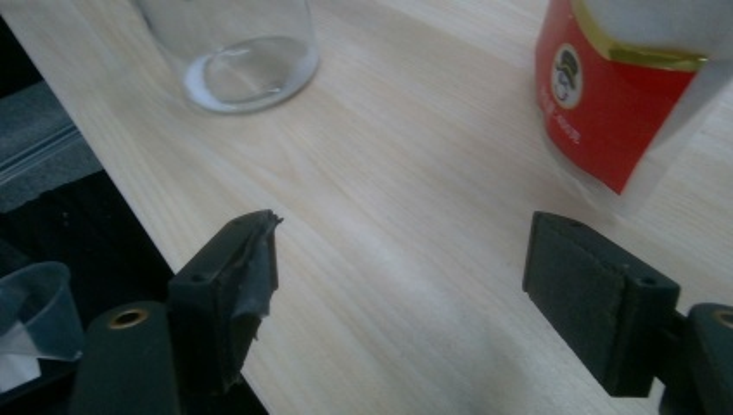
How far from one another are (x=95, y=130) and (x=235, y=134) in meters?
0.08

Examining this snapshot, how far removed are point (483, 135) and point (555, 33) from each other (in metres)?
0.05

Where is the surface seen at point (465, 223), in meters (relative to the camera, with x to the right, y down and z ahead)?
(0.039, 0.007, 0.148)

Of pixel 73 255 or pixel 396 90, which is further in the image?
pixel 73 255

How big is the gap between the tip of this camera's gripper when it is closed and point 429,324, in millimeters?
39

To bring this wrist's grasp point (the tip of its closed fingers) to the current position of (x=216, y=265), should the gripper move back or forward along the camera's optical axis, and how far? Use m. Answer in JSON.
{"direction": "back", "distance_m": 0.045}

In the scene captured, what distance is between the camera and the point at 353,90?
0.652ft

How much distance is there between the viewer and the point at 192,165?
7.14 inches

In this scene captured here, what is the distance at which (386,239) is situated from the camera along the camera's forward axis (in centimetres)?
14.8

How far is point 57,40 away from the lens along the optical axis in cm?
25.9

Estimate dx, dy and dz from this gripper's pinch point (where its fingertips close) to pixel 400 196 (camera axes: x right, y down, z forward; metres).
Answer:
(0.006, -0.011, 0.046)

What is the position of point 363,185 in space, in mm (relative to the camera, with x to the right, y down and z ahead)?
(-1, -9, 164)

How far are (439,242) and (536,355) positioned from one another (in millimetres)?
49

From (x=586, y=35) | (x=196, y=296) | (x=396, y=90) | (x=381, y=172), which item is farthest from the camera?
(x=396, y=90)

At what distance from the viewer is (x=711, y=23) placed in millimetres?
89

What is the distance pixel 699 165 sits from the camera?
152mm

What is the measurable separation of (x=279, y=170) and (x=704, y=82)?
0.493 feet

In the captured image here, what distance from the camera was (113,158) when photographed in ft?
0.62

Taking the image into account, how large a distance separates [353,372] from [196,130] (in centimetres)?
14.5

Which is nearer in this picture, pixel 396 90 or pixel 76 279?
pixel 396 90

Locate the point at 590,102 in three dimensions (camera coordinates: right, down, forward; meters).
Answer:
(0.074, -0.034, 0.123)

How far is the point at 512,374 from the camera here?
0.383 ft

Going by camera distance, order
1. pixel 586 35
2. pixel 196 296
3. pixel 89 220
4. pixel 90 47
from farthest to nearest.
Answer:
pixel 89 220 → pixel 90 47 → pixel 586 35 → pixel 196 296

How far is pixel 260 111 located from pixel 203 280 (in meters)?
0.15

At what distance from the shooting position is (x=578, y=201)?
14.9cm

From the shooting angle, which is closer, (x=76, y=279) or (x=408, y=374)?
(x=408, y=374)

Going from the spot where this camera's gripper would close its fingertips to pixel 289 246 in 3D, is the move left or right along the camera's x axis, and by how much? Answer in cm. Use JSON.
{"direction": "left", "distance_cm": 3.9}
